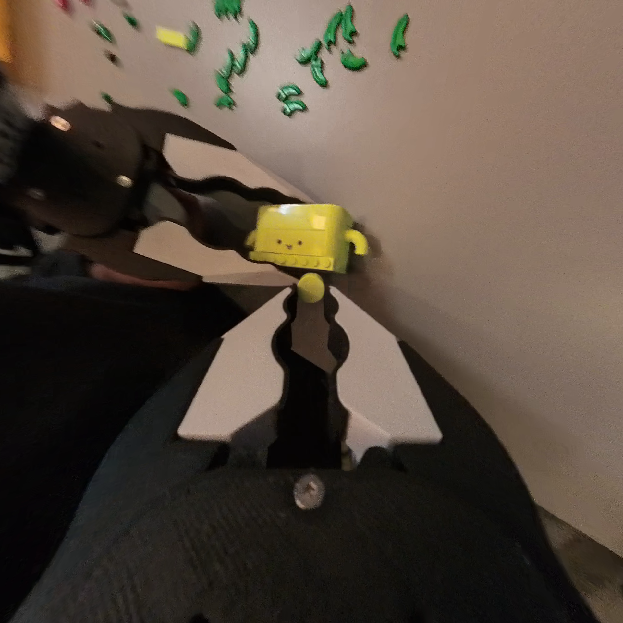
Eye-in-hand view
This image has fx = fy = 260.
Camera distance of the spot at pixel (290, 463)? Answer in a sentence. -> It's roughly 20.9 cm from the lens.
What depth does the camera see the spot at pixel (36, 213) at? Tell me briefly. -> Depth: 13.8 cm.
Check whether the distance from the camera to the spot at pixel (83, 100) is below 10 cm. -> No
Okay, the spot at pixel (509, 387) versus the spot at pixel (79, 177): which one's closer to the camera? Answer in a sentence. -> Pretty sure it's the spot at pixel (79, 177).
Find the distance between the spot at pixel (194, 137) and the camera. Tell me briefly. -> Approximately 15.8 cm.
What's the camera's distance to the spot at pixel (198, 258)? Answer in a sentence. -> Its depth is about 15.7 cm.
